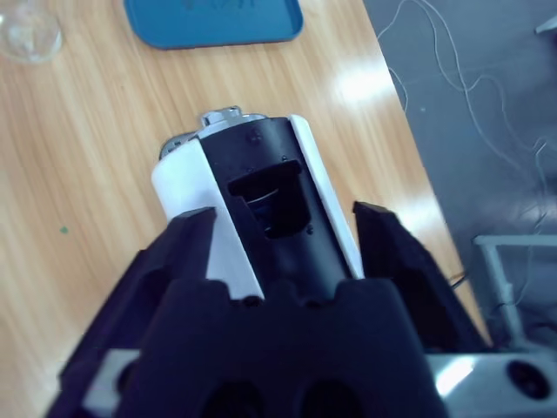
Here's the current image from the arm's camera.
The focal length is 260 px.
### Q: distance between the spot at column 252, row 243 and the spot at column 16, row 390?
(a) 13.0 inches (b) 9.0 inches
a

### Q: distance between the spot at column 251, row 219 and the spot at column 158, row 49?
(a) 6.0 inches (b) 12.6 inches
b

### Q: distance between the spot at column 114, row 95 and the spot at column 448, row 70?
(a) 129.1 inches (b) 209.4 inches (c) 49.1 inches (d) 79.6 inches
d

### Please tell me the depth of the spot at column 252, row 243 as seen from the camera.
(a) 10.2 inches (b) 2.3 inches (c) 4.8 inches
c

